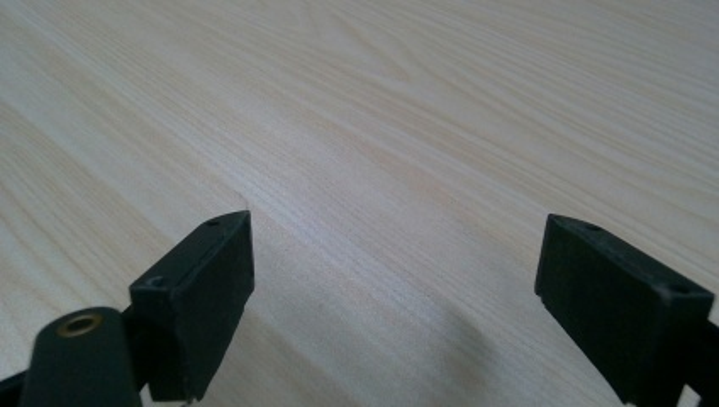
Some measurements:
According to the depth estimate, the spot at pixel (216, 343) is 0.071 meters from the camera.
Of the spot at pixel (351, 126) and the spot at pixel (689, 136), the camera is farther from the spot at pixel (689, 136).
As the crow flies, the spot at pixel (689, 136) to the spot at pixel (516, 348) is 0.160 meters.
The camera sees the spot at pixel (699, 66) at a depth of 0.227 meters.
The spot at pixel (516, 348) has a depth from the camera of 0.115 meters.
